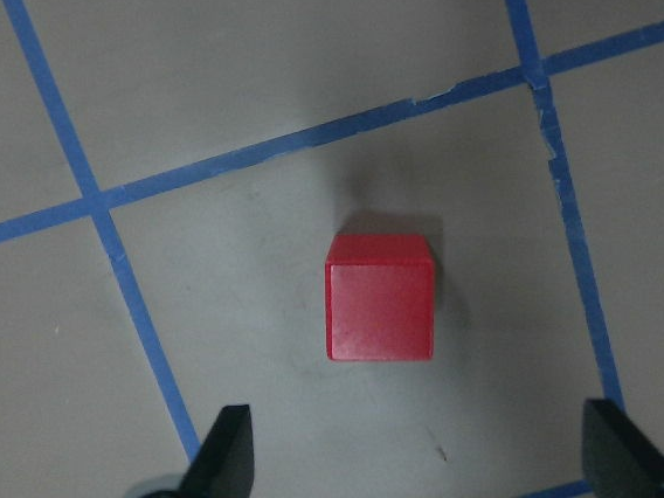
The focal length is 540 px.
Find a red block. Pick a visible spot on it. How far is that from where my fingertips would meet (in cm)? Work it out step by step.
Where the fingertips would meet: pixel (413, 414), depth ≈ 16.0 cm
Red block: pixel (380, 275), depth ≈ 23.8 cm
Ahead = object depth − fingertip depth = 23.8 − 16.0 = 7.8 cm
Right of the fingertips ≈ -0.8 cm
Down from the fingertips ≈ -3.3 cm
Straight-line distance = √(ahead² + right² + down²) = √(7.8² + (-0.8)² + (-3.3)²) = 8.5 cm
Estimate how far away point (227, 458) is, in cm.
12.1
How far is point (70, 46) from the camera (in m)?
0.270
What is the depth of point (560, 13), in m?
0.264
